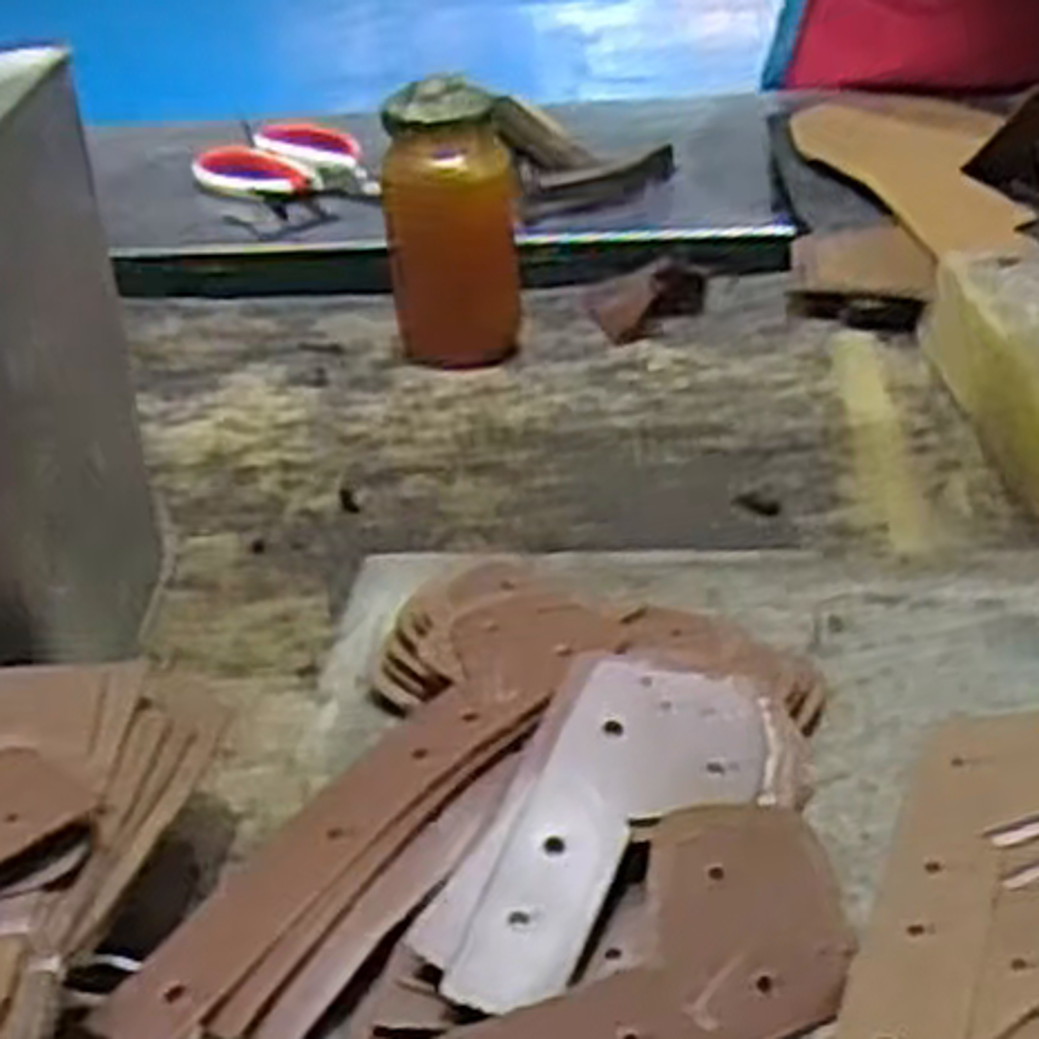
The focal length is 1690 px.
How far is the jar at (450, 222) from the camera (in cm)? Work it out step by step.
Endpoints: (444, 75), (456, 370)
True span ~ 15.8 cm
Apparent span = sqrt((456 - 444)**2 + (370 - 75)**2) = 295 px
Distance from the camera = focal length * true span / apparent span = 1690 * 15.8 / 295 = 90.5 cm
